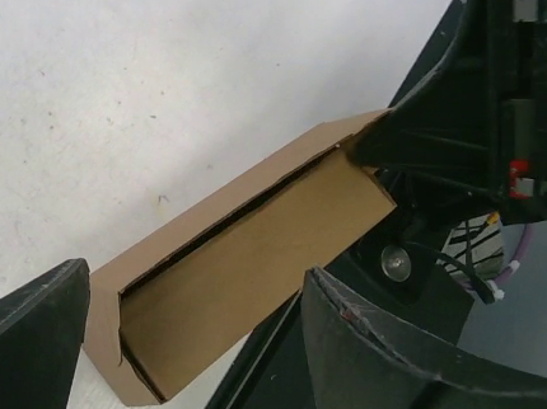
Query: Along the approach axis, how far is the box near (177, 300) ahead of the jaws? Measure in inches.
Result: around 1.4 in
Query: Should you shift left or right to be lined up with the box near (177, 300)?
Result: left
